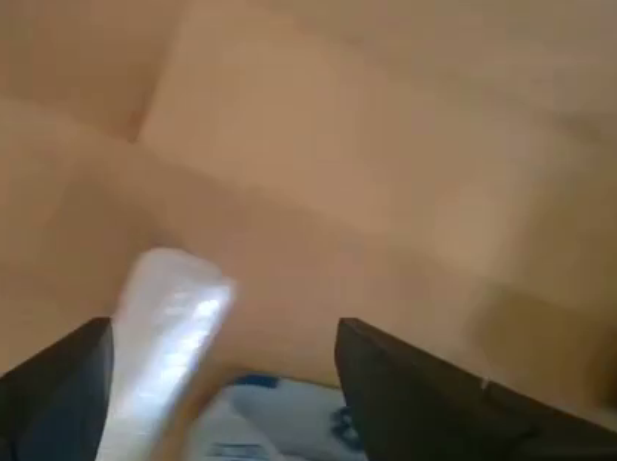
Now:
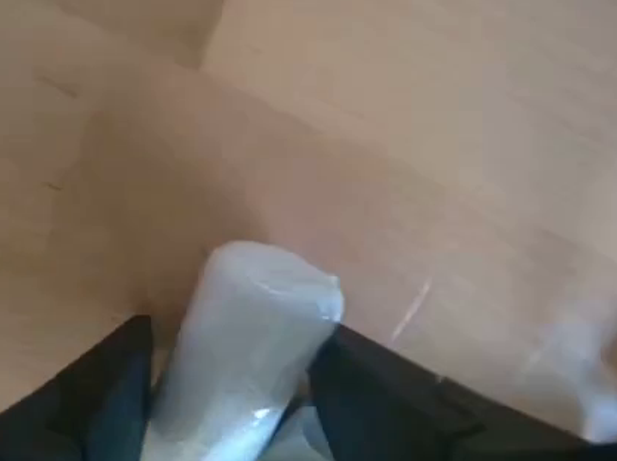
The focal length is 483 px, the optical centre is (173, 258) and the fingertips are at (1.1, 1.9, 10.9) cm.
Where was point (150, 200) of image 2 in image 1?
[103, 227]
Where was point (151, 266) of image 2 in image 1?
[106, 270]
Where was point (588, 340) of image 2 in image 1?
[452, 328]
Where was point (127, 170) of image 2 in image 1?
[89, 210]
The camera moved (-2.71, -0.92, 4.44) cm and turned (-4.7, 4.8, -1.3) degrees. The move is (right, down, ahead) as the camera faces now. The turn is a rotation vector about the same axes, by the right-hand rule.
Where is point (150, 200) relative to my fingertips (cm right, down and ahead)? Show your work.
In image 1: (103, 227)
Lens distortion: small
Without the rotation = (103, 227) rotated by (4.7, -4.8, 1.3) degrees = (61, 184)
Parallax in x = 61 - 150 = -89 px
Pixels from centre = 61 - 173 = -112 px
Depth = (focal length * move right - pixels from centre * move ahead) / parallax = (483 * (-2.71) - (-112) * 4.44) / (-89) = (-1308.93 - (-497.28)) / (-89) = -811.65 / (-89) = 9.1 cm
Right of the camera = (x - centre x) * depth / focal length = (150 - 173) * 9.1 / 483 = -0.4 cm
Down from the camera = (y - centre y) * depth / focal length = (200 - 258) * 9.1 / 483 = -1.1 cm
Offset = (right, down, depth) - fingertips = (-0.4, -1.1, 9.1) - (1.1, 1.9, 10.9) = (-1.5, -3.0, -1.8) cm
Between the fingers? no
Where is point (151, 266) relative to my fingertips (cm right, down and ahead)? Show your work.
In image 1: (106, 270)
Lens distortion: small
Without the rotation = (106, 270) rotated by (4.7, -4.8, 1.3) degrees = (64, 228)
Parallax in x = 64 - 151 = -87 px
Pixels from centre = 64 - 173 = -109 px
Depth = (focal length * move right - pixels from centre * move ahead) / parallax = (483 * (-2.71) - (-109) * 4.44) / (-87) = (-1308.93 - (-483.96)) / (-87) = -824.97 / (-87) = 9.5 cm
Right of the camera = (x - centre x) * depth / focal length = (151 - 173) * 9.5 / 483 = -0.4 cm
Down from the camera = (y - centre y) * depth / focal length = (266 - 258) * 9.5 / 483 = 0.2 cm
Offset = (right, down, depth) - fingertips = (-0.4, 0.2, 9.5) - (1.1, 1.9, 10.9) = (-1.5, -1.7, -1.4) cm
Between the fingers? no
